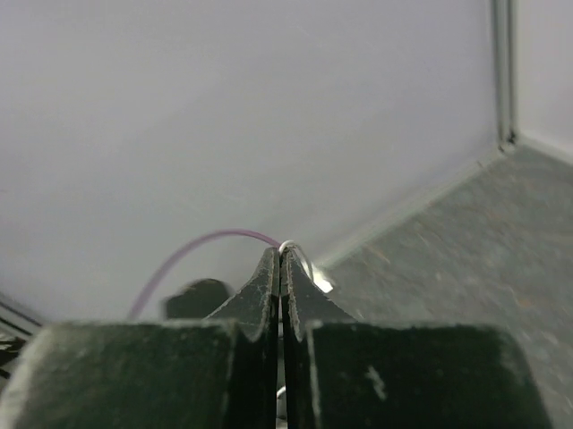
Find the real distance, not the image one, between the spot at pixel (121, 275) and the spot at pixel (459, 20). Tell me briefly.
The distance from the spot at pixel (121, 275) to the spot at pixel (459, 20) is 0.771 meters.
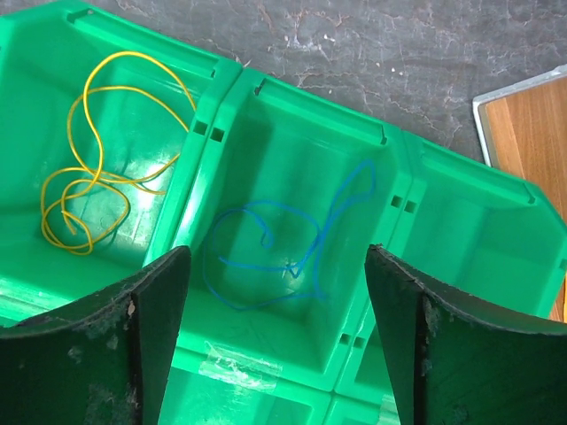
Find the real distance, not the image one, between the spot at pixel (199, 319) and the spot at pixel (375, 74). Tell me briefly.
The distance from the spot at pixel (199, 319) to the spot at pixel (375, 74) is 0.228 meters.
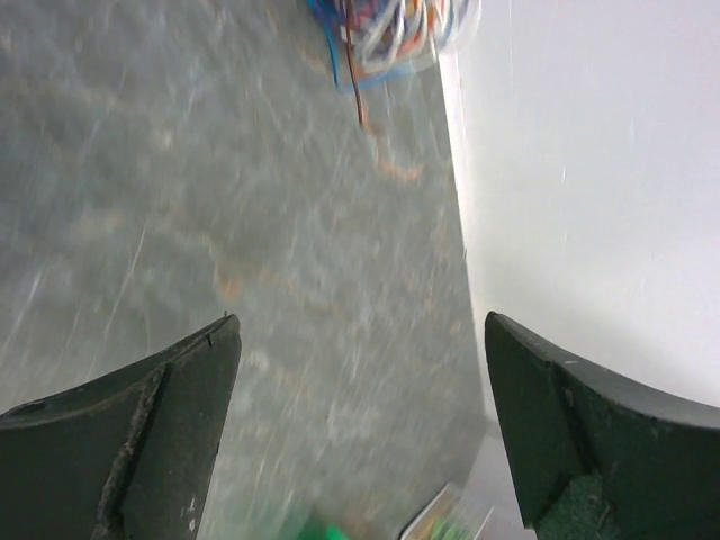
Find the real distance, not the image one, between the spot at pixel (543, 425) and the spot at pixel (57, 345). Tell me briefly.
The distance from the spot at pixel (543, 425) to the spot at pixel (57, 345) is 0.172 meters.
